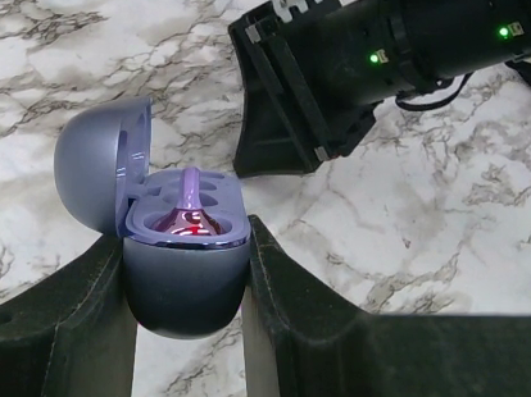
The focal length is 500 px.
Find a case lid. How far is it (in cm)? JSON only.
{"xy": [103, 145], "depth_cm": 12.4}
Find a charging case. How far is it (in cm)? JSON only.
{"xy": [186, 282], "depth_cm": 9.4}
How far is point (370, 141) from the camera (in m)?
0.43
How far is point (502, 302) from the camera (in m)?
0.39
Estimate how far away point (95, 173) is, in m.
0.12
